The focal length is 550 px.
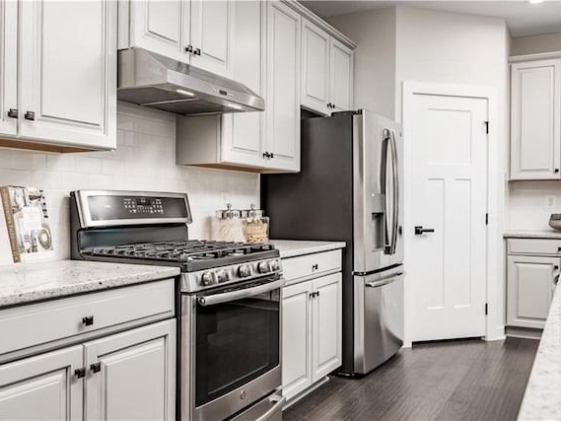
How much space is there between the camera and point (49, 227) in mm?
2312

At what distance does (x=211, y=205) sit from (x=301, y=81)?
108 cm

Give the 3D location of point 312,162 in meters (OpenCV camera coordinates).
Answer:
(0.22, -0.33, 3.72)

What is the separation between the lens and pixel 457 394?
3.23 m

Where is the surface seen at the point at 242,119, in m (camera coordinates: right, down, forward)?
(-0.22, -0.52, 3.11)

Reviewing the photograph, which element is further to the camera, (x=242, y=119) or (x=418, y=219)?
(x=418, y=219)

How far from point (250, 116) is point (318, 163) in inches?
27.8

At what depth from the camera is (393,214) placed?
3.96m

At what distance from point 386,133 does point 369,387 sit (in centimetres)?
173

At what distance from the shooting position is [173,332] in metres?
2.08

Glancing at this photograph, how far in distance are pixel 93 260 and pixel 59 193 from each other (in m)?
0.34

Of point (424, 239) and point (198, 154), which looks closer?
point (198, 154)

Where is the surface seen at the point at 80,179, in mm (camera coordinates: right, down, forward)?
(-917, -140, 2494)

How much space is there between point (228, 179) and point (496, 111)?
2476 mm

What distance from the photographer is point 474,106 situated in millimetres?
4598

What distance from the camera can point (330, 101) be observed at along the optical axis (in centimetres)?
416

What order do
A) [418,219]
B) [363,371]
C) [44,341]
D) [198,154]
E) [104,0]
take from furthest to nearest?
[418,219] → [363,371] → [198,154] → [104,0] → [44,341]

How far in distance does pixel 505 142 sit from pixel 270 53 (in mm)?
2527

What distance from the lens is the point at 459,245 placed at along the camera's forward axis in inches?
179

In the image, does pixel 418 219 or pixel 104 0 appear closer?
pixel 104 0

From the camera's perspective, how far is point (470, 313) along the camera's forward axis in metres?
4.57

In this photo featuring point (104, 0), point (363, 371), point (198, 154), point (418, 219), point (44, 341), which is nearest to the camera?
point (44, 341)

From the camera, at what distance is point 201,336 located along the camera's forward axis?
2144 mm
